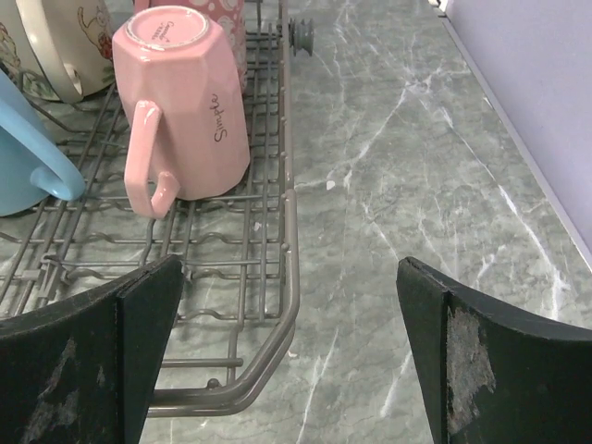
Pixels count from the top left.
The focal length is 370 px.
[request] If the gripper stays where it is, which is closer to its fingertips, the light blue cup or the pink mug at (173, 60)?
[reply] the pink mug
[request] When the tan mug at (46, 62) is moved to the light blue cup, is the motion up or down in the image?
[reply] down
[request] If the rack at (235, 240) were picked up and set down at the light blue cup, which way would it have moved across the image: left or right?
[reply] left
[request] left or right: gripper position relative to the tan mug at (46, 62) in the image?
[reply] right
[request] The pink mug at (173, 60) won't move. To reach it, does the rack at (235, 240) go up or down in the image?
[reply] up
